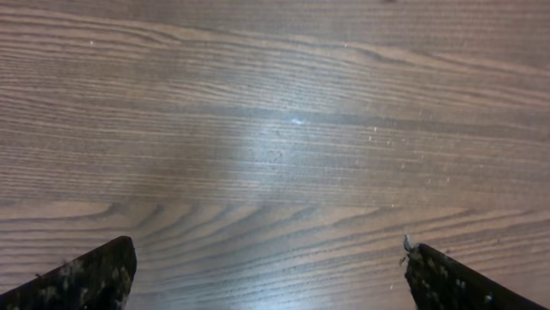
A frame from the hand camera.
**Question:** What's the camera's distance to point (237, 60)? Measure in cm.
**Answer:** 26.0 centimeters

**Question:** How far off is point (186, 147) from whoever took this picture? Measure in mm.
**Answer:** 254 millimeters

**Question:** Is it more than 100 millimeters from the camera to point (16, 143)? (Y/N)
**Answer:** Y

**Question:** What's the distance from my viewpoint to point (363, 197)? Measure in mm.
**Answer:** 280 millimeters

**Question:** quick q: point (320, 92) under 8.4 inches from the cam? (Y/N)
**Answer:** N

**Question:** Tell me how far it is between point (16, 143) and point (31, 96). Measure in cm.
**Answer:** 4.2 centimeters

